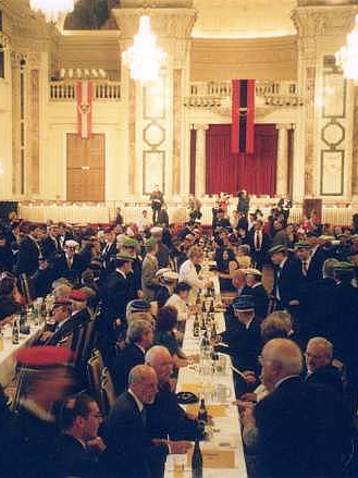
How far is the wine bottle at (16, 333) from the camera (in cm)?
720.7
